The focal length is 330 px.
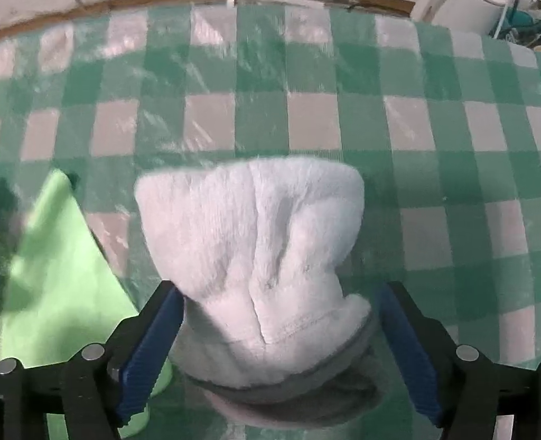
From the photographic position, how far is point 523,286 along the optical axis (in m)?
0.155

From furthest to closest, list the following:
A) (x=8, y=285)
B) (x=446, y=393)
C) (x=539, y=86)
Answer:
(x=539, y=86)
(x=8, y=285)
(x=446, y=393)

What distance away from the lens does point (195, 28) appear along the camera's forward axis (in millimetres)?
176

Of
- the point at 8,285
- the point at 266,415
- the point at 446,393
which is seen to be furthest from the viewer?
the point at 8,285

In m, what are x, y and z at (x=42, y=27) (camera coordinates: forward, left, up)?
(0.664, 0.691, 0.557)

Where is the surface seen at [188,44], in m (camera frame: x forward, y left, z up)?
(0.177, 0.052, 0.108)

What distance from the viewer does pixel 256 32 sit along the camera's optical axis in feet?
0.579

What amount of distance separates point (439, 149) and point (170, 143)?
0.522 feet

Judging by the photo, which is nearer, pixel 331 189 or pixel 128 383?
pixel 128 383

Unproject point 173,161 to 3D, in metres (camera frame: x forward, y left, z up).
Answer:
(0.173, 0.054, 0.032)

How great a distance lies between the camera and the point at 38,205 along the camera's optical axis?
0.155 m

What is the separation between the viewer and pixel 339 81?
180mm

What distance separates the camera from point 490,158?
6.84 inches

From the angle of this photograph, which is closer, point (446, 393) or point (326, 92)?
point (446, 393)

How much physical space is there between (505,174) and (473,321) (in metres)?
0.097

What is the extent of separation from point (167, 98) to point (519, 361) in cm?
27.0

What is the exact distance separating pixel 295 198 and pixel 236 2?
0.735 m

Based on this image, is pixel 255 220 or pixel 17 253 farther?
pixel 17 253

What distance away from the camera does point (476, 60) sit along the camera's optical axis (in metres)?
0.178

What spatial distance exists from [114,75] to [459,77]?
22.9 centimetres

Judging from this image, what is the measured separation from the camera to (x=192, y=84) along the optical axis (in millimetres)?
178

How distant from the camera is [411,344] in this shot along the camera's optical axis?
79 millimetres

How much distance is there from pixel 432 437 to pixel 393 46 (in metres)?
0.240
